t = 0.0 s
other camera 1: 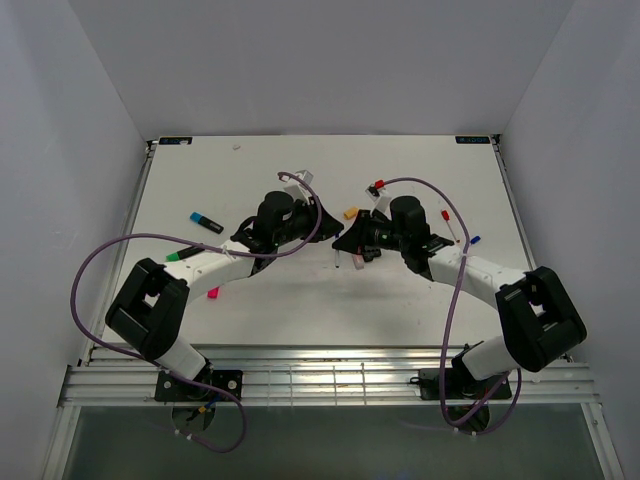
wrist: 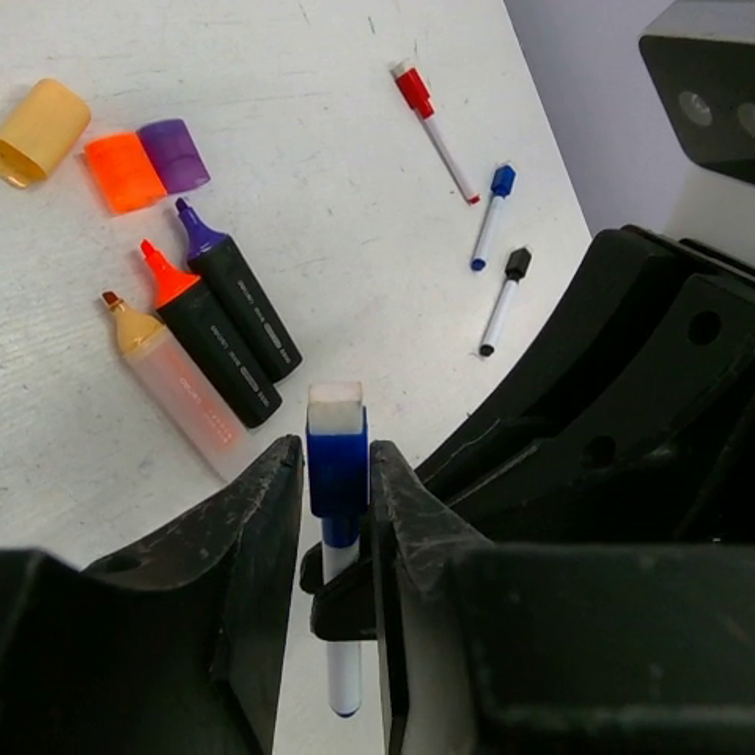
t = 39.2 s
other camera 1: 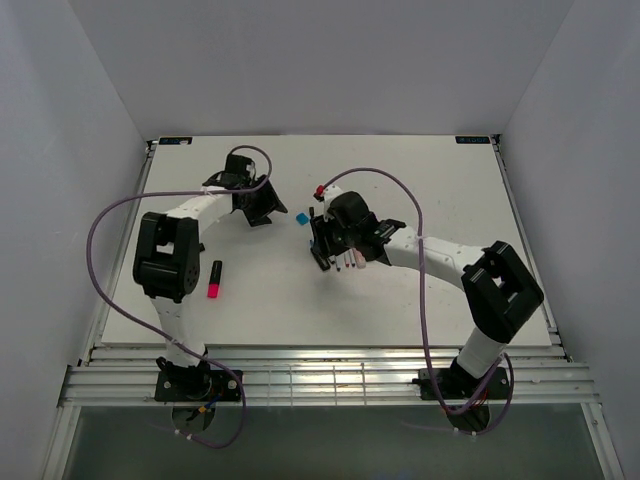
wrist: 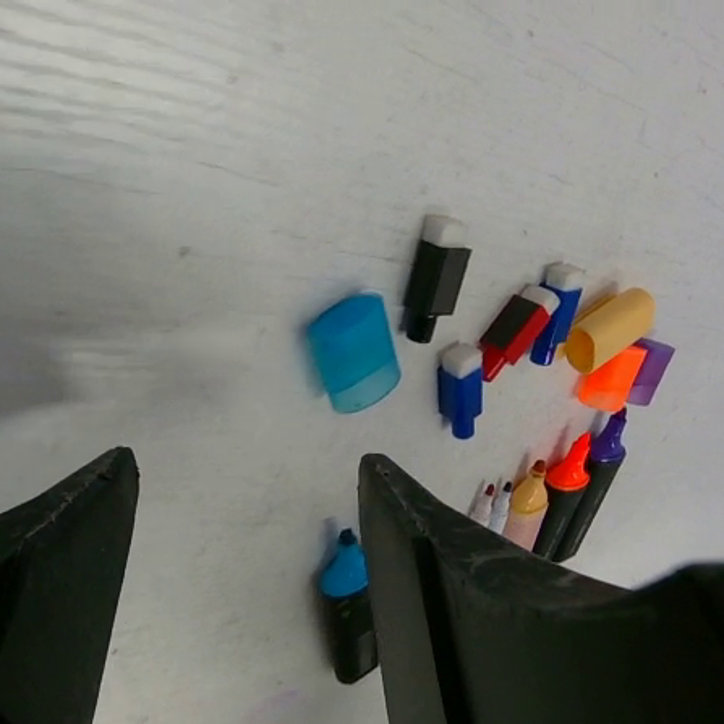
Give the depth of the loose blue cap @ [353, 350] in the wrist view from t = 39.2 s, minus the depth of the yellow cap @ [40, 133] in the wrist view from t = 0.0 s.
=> -52 millimeters
